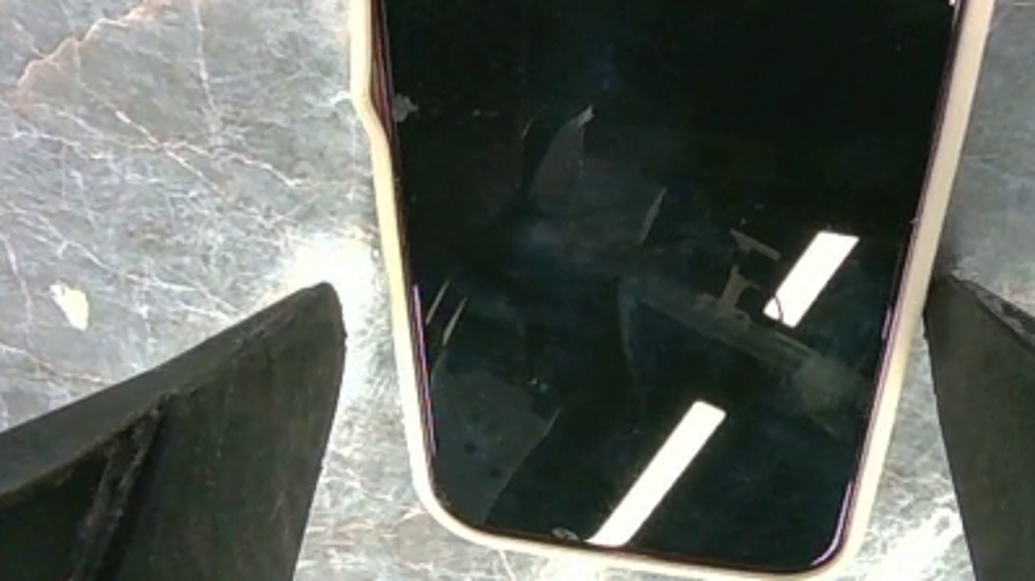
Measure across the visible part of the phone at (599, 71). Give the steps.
Physical size ≈ 7.9 cm
Endpoints: (351, 71), (979, 71)
Size in pixels = 979 - 351 = 628 px
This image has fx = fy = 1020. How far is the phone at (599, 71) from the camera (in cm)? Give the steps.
Distance = focal length * physical size / size in pixels = 1020 * 7.9 / 628 = 12.8 cm
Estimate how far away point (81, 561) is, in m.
0.081
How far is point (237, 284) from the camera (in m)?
0.167
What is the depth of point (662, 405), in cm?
15.7
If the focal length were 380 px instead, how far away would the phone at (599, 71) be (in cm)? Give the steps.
Distance = focal length * physical size / size in pixels = 380 * 7.9 / 628 = 4.8 cm
